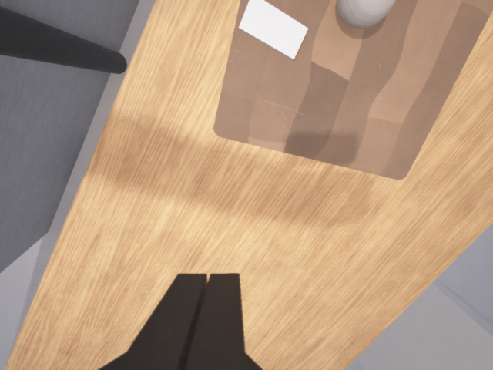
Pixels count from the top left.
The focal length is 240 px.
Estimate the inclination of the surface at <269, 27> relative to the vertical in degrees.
90°
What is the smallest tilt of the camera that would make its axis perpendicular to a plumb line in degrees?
67°
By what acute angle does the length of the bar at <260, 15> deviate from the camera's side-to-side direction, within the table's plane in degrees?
25°
